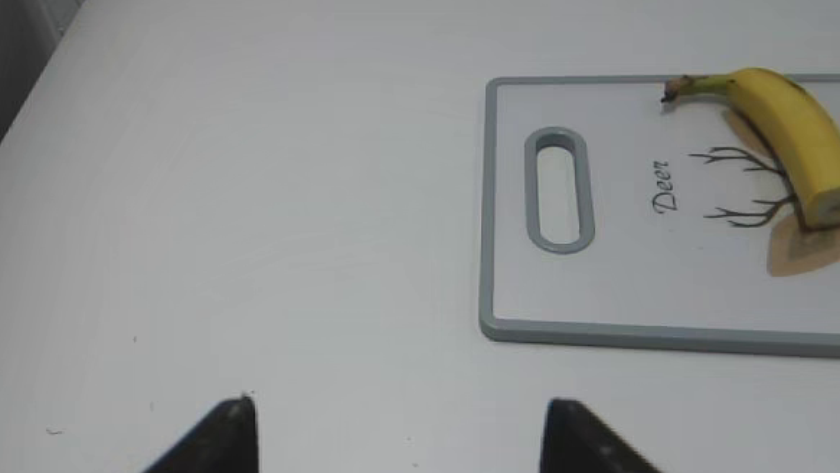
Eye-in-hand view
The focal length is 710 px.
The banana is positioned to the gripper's right.
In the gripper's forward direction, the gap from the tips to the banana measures 326 millimetres.
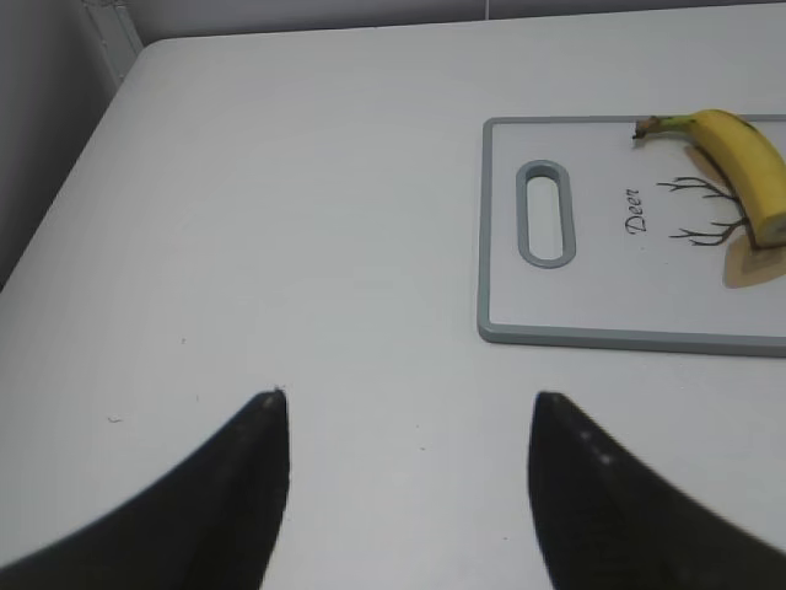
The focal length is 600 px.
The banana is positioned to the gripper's right.
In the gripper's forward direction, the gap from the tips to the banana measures 338 millimetres.
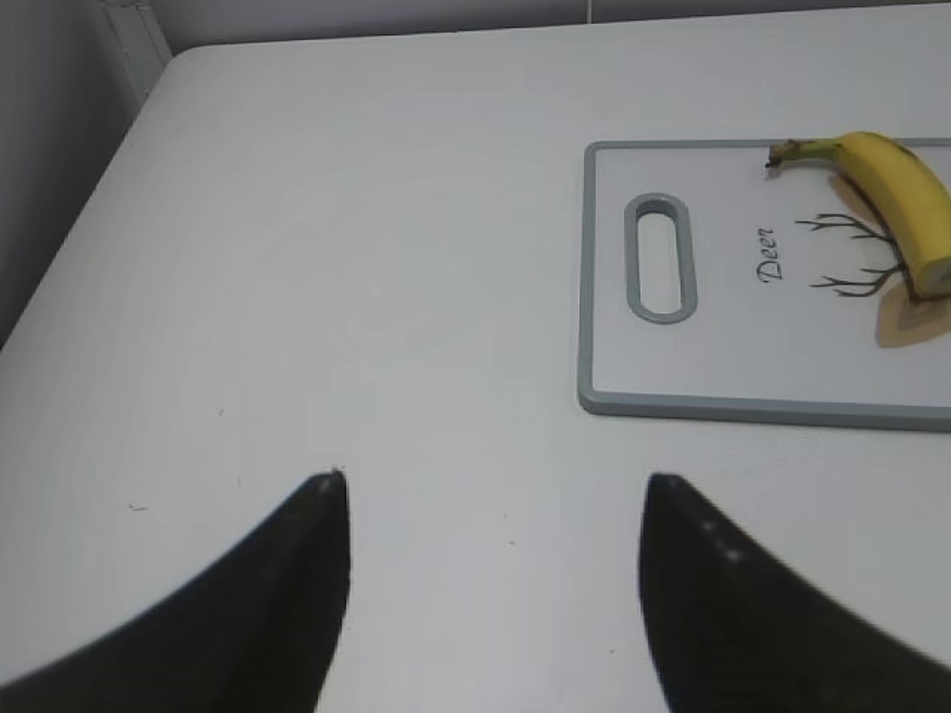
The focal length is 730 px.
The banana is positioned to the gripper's right.
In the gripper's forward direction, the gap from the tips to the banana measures 328 millimetres.
